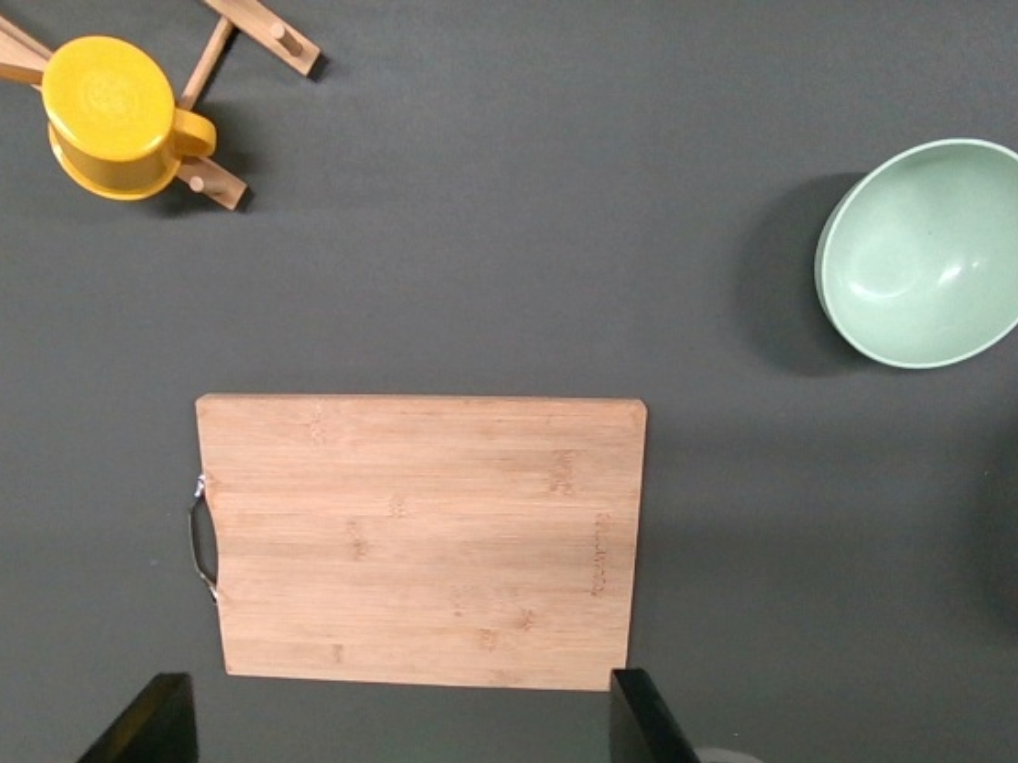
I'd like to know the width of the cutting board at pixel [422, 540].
0.325 meters.
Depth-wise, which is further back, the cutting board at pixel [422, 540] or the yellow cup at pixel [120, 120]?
The cutting board.
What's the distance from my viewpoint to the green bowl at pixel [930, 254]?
0.463 meters.
